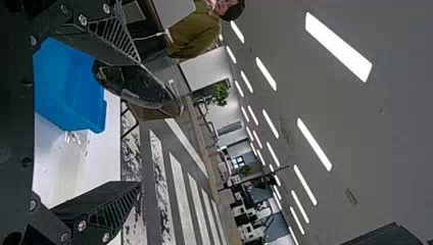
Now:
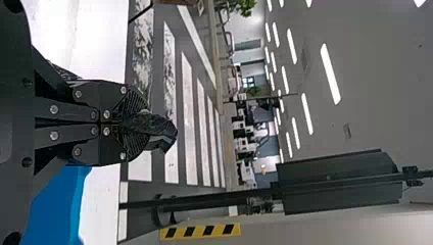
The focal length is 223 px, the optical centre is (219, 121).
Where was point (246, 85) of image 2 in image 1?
[237, 165]
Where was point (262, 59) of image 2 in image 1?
[246, 138]
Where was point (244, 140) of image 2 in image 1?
[248, 226]
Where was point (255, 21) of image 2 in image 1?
[232, 107]
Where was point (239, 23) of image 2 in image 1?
[217, 112]
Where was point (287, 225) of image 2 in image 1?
out of view
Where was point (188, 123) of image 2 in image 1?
[186, 225]
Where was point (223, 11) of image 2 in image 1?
[201, 105]
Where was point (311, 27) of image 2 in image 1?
[283, 105]
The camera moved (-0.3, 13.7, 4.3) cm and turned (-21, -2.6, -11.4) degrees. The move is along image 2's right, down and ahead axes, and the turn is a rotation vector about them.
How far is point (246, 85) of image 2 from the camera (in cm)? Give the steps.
Same point in image 1: (237, 165)
Lens distortion: small
Corrected for the turn = (237, 165) rotated by (21, 2.6, 11.4) degrees = (246, 87)
Parallax in y = 87 - 85 = 2 px, too small to triangulate
Depth ≈ 900.5 cm
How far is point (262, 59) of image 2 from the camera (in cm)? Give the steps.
Same point in image 1: (246, 138)
Lens distortion: small
Corrected for the turn = (246, 138) rotated by (21, 2.6, 11.4) degrees = (262, 61)
Parallax in y = 61 - 59 = 2 px, too small to triangulate
Depth ≈ 893.7 cm
